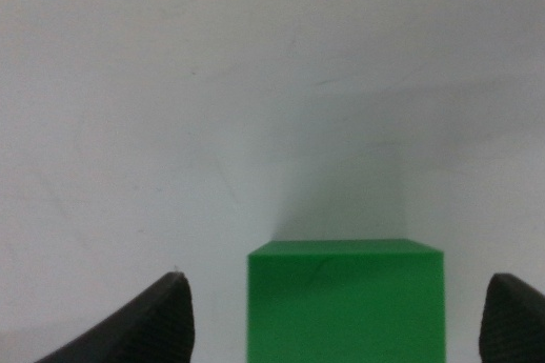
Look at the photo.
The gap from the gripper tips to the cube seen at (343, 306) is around 0.006 metres.
